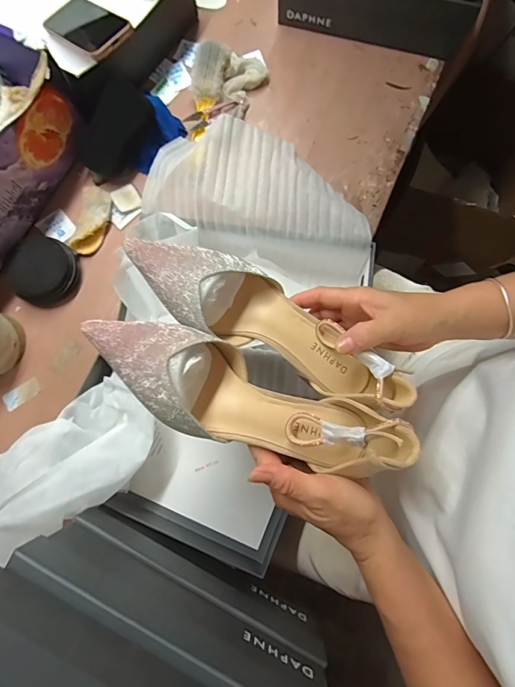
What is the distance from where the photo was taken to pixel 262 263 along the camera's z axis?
534 mm

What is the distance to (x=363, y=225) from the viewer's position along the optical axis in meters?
0.476

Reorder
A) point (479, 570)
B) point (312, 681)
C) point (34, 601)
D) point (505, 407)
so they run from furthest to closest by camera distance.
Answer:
1. point (312, 681)
2. point (34, 601)
3. point (505, 407)
4. point (479, 570)

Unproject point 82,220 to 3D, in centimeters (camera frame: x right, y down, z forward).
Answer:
(-25.5, -18.2, 57.9)

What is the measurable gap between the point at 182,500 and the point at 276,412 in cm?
26.5

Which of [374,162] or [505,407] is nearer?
[505,407]

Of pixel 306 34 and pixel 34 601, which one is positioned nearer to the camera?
pixel 34 601

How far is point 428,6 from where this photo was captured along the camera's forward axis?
1.779 feet

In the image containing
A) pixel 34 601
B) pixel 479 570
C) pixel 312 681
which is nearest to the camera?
pixel 479 570

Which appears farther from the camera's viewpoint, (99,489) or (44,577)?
(99,489)

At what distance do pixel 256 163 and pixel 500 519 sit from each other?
42.7cm

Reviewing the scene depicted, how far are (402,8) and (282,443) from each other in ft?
2.152

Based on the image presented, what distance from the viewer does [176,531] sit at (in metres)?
0.505

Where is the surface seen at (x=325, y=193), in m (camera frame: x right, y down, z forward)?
(0.086, -0.188, 0.483)

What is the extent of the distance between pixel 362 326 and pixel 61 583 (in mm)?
327

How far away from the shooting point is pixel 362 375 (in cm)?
37.5

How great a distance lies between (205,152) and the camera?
0.465 m

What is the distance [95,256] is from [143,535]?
0.380m

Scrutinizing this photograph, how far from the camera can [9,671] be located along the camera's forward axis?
258 mm

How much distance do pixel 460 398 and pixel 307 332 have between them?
164 millimetres

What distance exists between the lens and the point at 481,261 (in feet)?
3.378

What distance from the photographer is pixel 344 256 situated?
0.509 m

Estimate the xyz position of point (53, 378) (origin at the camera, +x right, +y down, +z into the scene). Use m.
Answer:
(-0.279, 0.046, 0.560)
